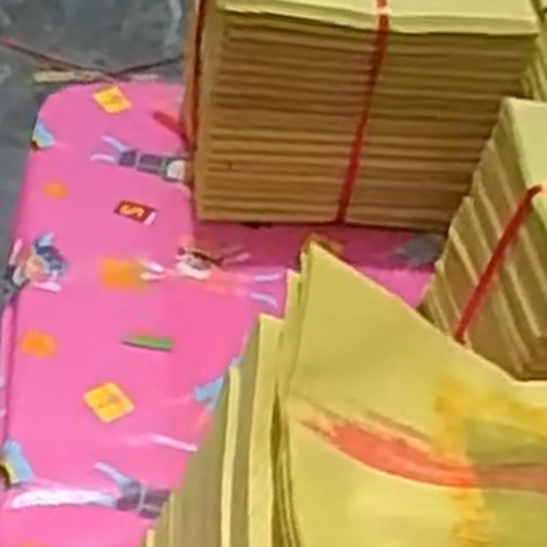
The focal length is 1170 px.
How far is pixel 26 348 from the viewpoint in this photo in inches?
22.37

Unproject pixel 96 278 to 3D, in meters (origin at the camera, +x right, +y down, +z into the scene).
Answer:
(-0.093, 0.002, 0.617)

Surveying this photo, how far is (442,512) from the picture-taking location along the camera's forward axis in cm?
32.9

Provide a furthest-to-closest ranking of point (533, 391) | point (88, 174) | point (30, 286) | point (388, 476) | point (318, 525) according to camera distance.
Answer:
point (88, 174) > point (30, 286) > point (533, 391) > point (388, 476) > point (318, 525)

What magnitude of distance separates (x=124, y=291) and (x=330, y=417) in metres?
0.30

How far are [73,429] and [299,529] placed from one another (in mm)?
259

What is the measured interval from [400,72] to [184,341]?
0.17 metres

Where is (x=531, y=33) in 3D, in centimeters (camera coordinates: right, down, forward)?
(12.6, -11.8, 60.7)

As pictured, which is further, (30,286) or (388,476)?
(30,286)

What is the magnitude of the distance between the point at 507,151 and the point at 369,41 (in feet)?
0.31

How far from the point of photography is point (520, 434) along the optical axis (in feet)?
1.22

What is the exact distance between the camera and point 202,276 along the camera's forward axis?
62.8cm

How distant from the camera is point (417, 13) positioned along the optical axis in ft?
1.99

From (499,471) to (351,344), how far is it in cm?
5.8

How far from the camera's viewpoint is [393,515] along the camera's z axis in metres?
0.32

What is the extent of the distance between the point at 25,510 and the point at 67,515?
0.061 ft

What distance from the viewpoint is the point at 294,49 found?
0.60 m

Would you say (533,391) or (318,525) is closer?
(318,525)

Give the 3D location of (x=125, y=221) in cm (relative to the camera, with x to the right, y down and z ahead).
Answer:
(-8.2, -2.9, 65.2)

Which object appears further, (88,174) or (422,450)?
(88,174)

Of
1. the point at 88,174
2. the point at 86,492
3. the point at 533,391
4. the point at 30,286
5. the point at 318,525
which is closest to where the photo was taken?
the point at 318,525

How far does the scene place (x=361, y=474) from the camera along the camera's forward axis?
326mm

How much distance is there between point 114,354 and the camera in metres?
0.58
